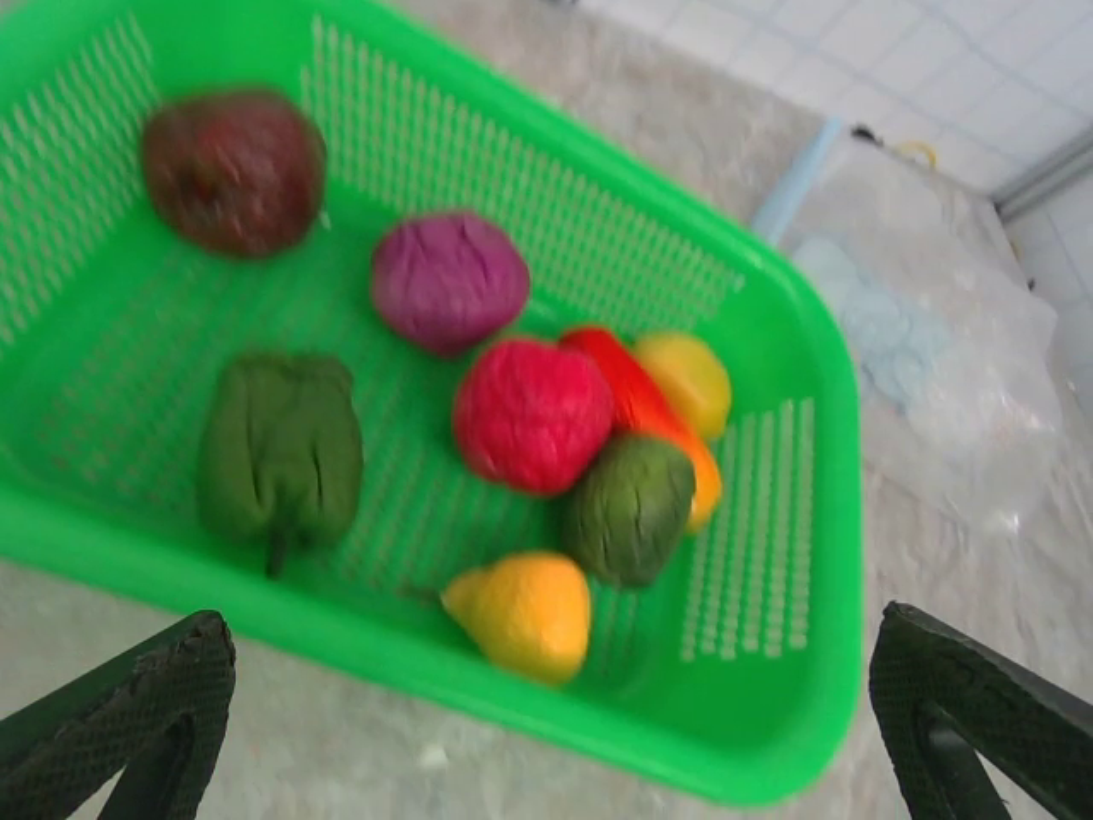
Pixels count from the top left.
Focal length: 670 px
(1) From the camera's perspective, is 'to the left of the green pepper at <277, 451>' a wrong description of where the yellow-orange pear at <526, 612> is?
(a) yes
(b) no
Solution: (a) yes
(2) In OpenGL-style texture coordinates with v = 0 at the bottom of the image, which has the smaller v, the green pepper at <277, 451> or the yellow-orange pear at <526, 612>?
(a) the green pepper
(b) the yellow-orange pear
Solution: (b) the yellow-orange pear
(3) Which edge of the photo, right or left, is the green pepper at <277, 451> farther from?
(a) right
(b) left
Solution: (a) right
